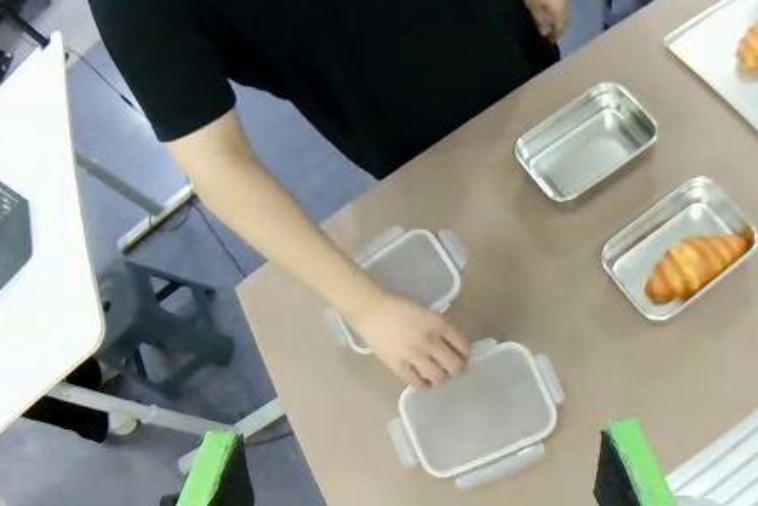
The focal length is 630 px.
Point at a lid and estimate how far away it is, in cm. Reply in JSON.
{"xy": [492, 409], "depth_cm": 80.3}
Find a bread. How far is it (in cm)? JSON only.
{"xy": [694, 261], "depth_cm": 73.6}
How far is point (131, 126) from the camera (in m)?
2.71
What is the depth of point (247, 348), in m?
2.03
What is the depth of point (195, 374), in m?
2.06
